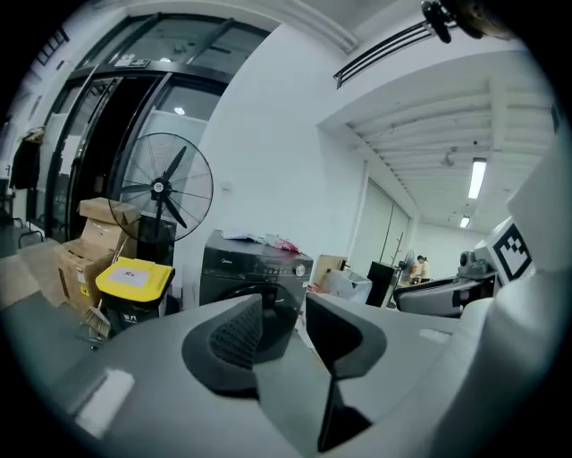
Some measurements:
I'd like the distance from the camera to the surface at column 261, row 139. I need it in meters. ~1.228 m
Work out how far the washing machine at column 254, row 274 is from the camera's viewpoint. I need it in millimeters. ~607 mm
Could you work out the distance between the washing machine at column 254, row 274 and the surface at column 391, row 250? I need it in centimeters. ~406.9 cm
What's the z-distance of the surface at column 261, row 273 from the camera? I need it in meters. ~0.620 m
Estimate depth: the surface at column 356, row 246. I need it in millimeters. ~2275 mm
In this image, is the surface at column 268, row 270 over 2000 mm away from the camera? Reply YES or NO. NO
